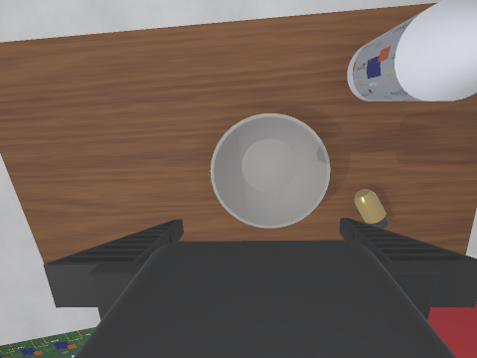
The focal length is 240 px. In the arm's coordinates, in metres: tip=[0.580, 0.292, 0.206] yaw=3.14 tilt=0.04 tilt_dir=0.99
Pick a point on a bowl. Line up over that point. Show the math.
Bowl: at (270, 170)
Spot straight below the gripper: (263, 162)
Gap right in the image ≈ 0.008 m
Gap up in the image ≈ -0.009 m
Image right, in the arm's axes = (cos(yaw), sin(yaw)) = (cos(3.14), sin(3.14)) = (-1.000, 0.002)
Image up, in the arm's axes = (-sin(yaw), cos(yaw)) = (-0.002, -1.000)
Move = gap right × image right + gap up × image up = 0.008 × (-1.000, 0.002) + (-0.009) × (-0.002, -1.000) = (-0.008, 0.009) m
Target = tip + move = (0.580, 0.292) + (-0.008, 0.009) = (0.572, 0.301) m
Distance to move = √((-0.008)² + 0.009²) = 0.012 m
Lined up before moving (within 0.02 m)? 0.012 < 0.02, so yes
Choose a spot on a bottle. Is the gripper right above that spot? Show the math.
Bottle: at (468, 44)
Spot straight below the gripper: (263, 162)
Gap right in the image ≈ 0.091 m
Gap up in the image ≈ 0.082 m
Image right, in the arm's axes = (cos(yaw), sin(yaw)) = (cos(3.14), sin(3.14)) = (-1.000, 0.002)
Image up, in the arm's axes = (-sin(yaw), cos(yaw)) = (-0.002, -1.000)
Move = gap right × image right + gap up × image up = 0.091 × (-1.000, 0.002) + 0.082 × (-0.002, -1.000) = (-0.091, -0.082) m
Target = tip + move = (0.580, 0.292) + (-0.091, -0.082) = (0.489, 0.210) m
Distance to move = √((-0.091)² + (-0.082)²) = 0.122 m
Lined up (within 0.02 m)? 0.122 ≥ 0.02, so no
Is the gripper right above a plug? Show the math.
Plug: at (371, 208)
Spot straight below the gripper: (263, 162)
Gap right in the image ≈ 0.109 m
Gap up in the image ≈ -0.045 m
Image right, in the arm's axes = (cos(yaw), sin(yaw)) = (cos(3.14), sin(3.14)) = (-1.000, 0.002)
Image up, in the arm's axes = (-sin(yaw), cos(yaw)) = (-0.002, -1.000)
Move = gap right × image right + gap up × image up = 0.109 × (-1.000, 0.002) + (-0.045) × (-0.002, -1.000) = (-0.109, 0.045) m
Target = tip + move = (0.580, 0.292) + (-0.109, 0.045) = (0.471, 0.337) m
Distance to move = √((-0.109)² + 0.045²) = 0.118 m
Lined up (within 0.02 m)? 0.118 ≥ 0.02, so no
